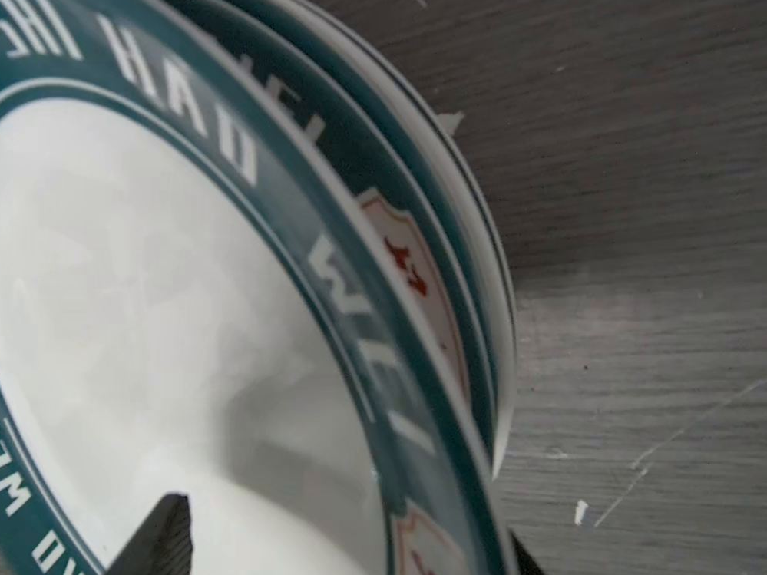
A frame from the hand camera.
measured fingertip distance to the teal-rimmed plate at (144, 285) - 0.06 m
